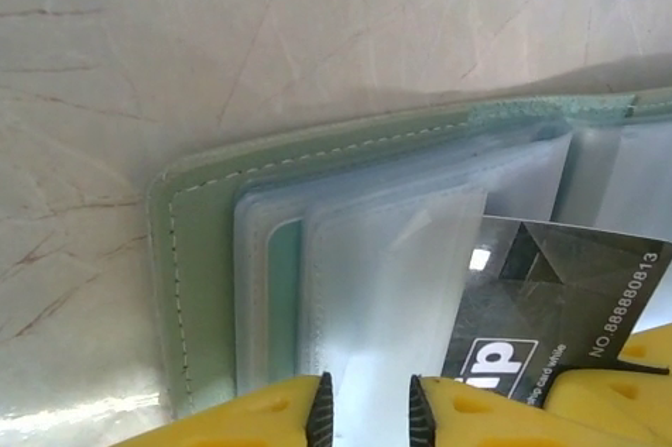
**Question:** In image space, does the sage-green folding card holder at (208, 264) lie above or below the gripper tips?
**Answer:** above

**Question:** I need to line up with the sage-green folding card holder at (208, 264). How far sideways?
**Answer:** left by 0.025 m

